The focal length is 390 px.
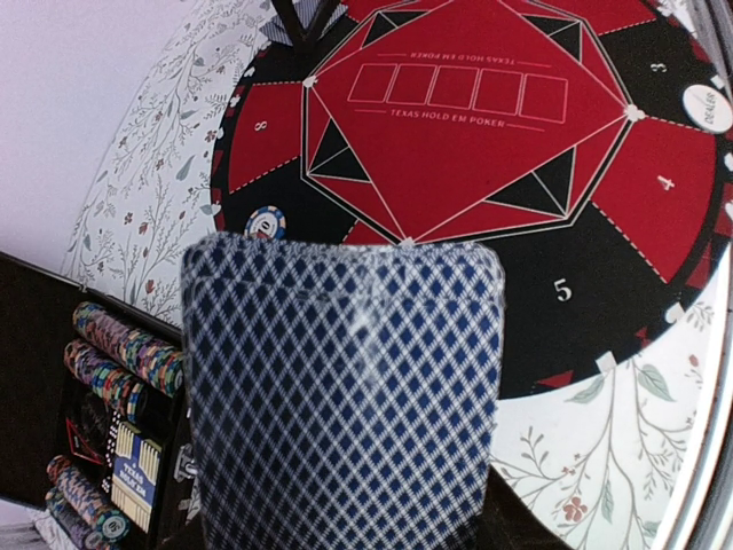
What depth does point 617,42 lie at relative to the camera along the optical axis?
250 millimetres

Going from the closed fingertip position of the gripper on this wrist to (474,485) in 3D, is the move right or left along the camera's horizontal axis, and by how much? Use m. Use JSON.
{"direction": "right", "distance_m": 0.021}

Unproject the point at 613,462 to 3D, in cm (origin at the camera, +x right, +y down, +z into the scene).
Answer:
(15.5, 11.9, 18.7)

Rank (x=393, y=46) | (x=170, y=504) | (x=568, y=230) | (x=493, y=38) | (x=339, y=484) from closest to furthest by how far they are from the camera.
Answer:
(x=339, y=484) → (x=568, y=230) → (x=170, y=504) → (x=493, y=38) → (x=393, y=46)

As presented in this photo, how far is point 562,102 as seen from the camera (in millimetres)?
255

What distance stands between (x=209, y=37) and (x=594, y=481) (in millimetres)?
646

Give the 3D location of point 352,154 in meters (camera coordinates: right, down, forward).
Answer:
(-0.009, -0.094, 0.308)

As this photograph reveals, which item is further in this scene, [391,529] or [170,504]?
[170,504]

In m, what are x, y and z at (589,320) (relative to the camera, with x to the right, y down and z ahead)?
(0.141, 0.031, 0.215)

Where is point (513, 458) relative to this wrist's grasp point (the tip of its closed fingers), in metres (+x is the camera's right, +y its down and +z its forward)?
(0.093, 0.065, 0.118)

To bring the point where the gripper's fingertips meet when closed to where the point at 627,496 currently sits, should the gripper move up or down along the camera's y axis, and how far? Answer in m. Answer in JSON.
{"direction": "down", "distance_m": 0.090}

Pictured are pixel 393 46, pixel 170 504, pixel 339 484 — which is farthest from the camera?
pixel 393 46

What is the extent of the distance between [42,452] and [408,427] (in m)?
0.486

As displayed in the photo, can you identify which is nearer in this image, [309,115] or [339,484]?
[339,484]

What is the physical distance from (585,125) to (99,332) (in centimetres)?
45.2

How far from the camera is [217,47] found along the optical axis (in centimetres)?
43.9

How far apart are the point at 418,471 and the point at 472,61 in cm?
32.5

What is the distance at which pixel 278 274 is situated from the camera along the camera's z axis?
63 millimetres

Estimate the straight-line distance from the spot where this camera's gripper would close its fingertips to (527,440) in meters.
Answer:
0.164

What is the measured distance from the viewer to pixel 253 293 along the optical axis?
0.203 feet

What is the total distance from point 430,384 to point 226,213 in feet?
1.036

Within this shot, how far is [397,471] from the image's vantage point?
0.063 metres

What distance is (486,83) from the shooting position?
0.927 ft

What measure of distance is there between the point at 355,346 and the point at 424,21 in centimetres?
37.0

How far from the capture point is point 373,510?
61mm

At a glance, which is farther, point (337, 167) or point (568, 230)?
point (337, 167)

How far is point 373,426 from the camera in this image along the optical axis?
63mm
